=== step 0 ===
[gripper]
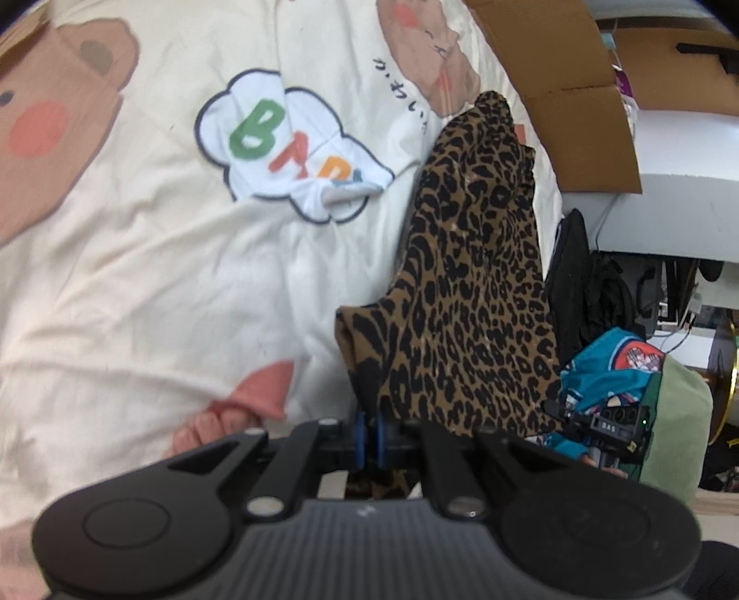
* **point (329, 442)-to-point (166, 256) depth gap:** 46 mm
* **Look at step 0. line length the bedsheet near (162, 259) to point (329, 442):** 123 mm
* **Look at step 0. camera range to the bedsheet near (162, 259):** 145 mm
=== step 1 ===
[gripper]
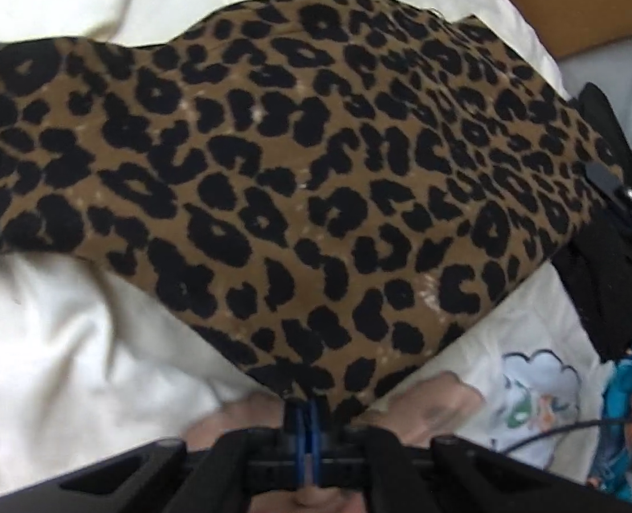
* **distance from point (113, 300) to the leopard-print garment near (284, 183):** 81 mm
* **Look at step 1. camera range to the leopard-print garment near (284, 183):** 170 mm
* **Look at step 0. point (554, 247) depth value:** 593 mm
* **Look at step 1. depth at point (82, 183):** 126 mm
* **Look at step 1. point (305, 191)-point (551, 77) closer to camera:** point (305, 191)
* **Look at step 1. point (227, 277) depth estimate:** 148 mm
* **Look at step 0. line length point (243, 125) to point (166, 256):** 90 mm
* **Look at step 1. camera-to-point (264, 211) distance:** 163 mm
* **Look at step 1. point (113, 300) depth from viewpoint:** 131 mm
